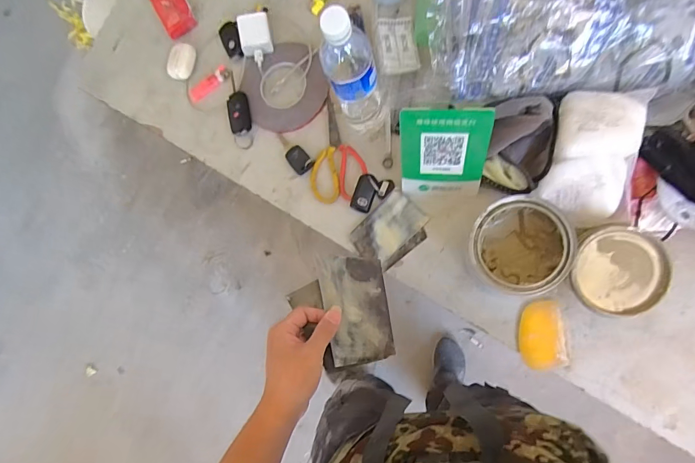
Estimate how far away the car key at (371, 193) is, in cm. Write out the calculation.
Endpoints: (372, 174), (358, 211)
True size ≈ 6.3 cm
Size in the image = sqrt((372 - 358)^2 + (211 - 174)^2) = 40 px
Focal length ≈ 400 px
Depth = focal length * true size / size in the image = 400 * 6.3 / 40 = 63.0 cm
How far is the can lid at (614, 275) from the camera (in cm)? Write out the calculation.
Endpoints: (570, 272), (672, 271)
True size ≈ 13.6 cm
Size in the image = sqrt((672 - 570)^2 + (272 - 271)^2) = 102 px
Depth = focal length * true size / size in the image = 400 * 13.6 / 102 = 53.3 cm
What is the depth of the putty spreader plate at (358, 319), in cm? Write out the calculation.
Endpoints: (347, 256), (365, 364)
True size ≈ 12.8 cm
Size in the image = sqrt((365 - 347)^2 + (364 - 256)^2) = 109 px
Depth = focal length * true size / size in the image = 400 * 12.8 / 109 = 47.0 cm
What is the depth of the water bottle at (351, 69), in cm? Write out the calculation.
Endpoints: (332, 4), (367, 133)
True size ≈ 17.9 cm
Size in the image = sqrt((367 - 332)^2 + (133 - 4)^2) = 134 px
Depth = focal length * true size / size in the image = 400 * 17.9 / 134 = 53.4 cm
